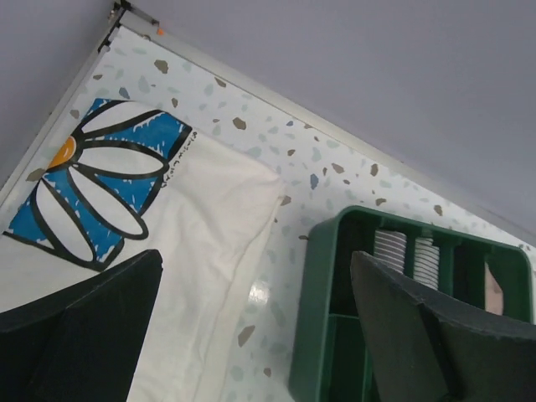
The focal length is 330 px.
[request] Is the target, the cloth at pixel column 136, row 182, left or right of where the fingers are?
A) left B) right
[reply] A) left
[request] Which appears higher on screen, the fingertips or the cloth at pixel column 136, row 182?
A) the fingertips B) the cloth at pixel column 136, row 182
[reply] B) the cloth at pixel column 136, row 182
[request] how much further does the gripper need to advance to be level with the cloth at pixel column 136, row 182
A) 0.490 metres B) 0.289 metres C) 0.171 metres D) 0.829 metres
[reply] C) 0.171 metres
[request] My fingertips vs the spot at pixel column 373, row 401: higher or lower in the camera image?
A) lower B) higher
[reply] B) higher
